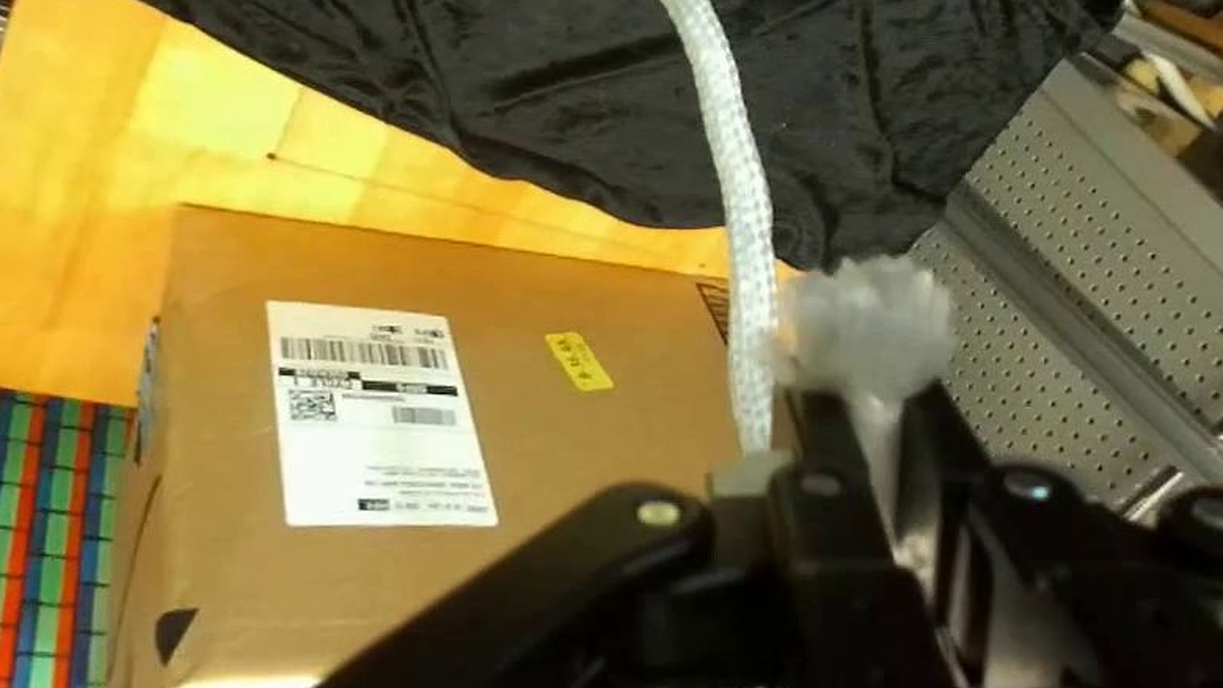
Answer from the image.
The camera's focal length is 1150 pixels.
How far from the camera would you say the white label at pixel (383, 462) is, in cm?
56.8 cm

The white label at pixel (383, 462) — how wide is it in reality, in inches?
3.9 in

